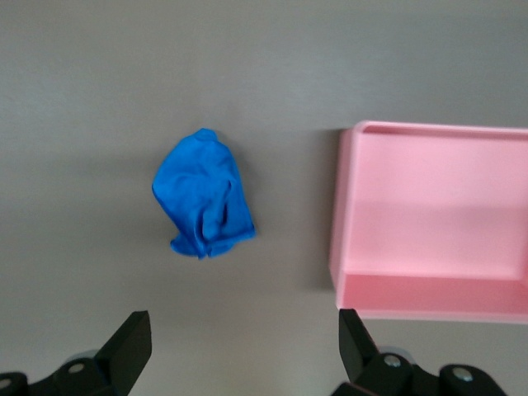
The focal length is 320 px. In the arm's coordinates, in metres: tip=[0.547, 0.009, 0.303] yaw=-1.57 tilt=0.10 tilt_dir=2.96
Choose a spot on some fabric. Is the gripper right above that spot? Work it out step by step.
Fabric: pixel (196, 185)
Where the gripper would land: (260, 194)
Error right in the picture ≈ -0.088 m
Error up in the picture ≈ 0.019 m
Picture right, in the arm's axes = (cos(yaw), sin(yaw)) = (cos(-1.57), sin(-1.57)) = (0.001, -1.000)
Picture up, in the arm's axes = (-sin(yaw), cos(yaw)) = (1.000, 0.001)
Move = error right × picture right + error up × picture up = -0.088 × (0.001, -1.000) + 0.019 × (1.000, 0.001) = (0.019, 0.088) m
New position = tip + move = (0.547, 0.009) + (0.019, 0.088) = (0.566, 0.097) m
Length of the move = √(0.019² + 0.088²) = 0.090 m
Lined up (within 0.02 m)? 0.090 ≥ 0.02, so no
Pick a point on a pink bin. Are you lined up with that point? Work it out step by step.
Pink bin: pixel (430, 233)
Where the gripper would land: (260, 194)
Error right in the picture ≈ 0.256 m
Error up in the picture ≈ -0.063 m
Picture right, in the arm's axes = (cos(yaw), sin(yaw)) = (cos(-1.57), sin(-1.57)) = (0.001, -1.000)
Picture up, in the arm's axes = (-sin(yaw), cos(yaw)) = (1.000, 0.001)
Move = error right × picture right + error up × picture up = 0.256 × (0.001, -1.000) + (-0.063) × (1.000, 0.001) = (-0.063, -0.256) m
New position = tip + move = (0.547, 0.009) + (-0.063, -0.256) = (0.484, -0.247) m
Length of the move = √((-0.063)² + (-0.256)²) = 0.264 m
Lined up (within 0.02 m)? 0.264 ≥ 0.02, so no
